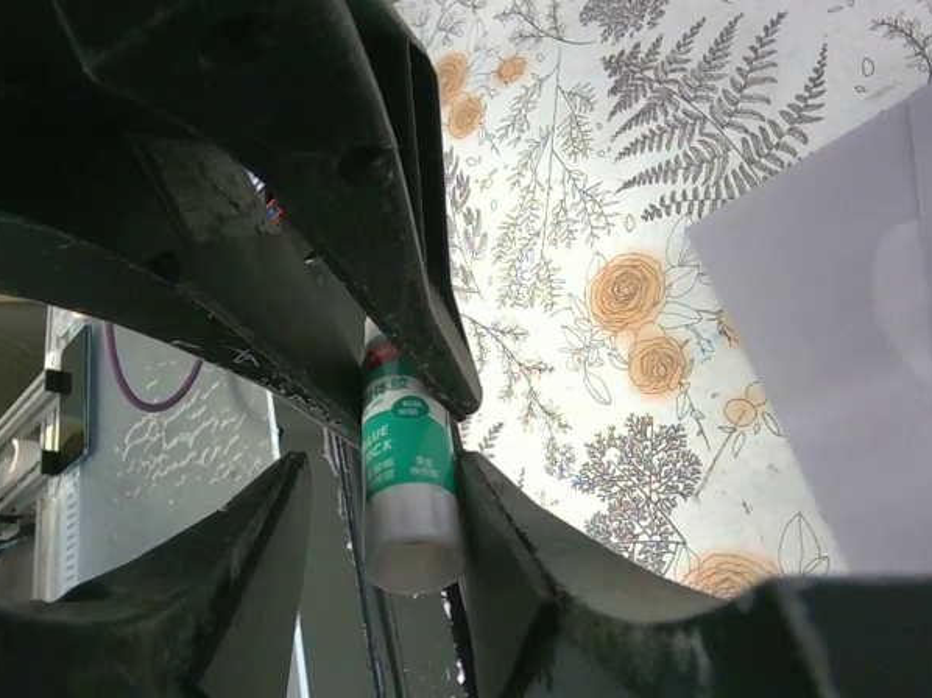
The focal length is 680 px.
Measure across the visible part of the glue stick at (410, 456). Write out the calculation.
Actual size: about 1.8 cm
Edges: (362, 457), (452, 456)
Size in pixels = sqrt((452 - 362)^2 + (457 - 456)^2) = 90 px
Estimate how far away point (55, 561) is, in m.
0.731
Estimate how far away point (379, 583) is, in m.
0.127
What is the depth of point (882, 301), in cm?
25.1
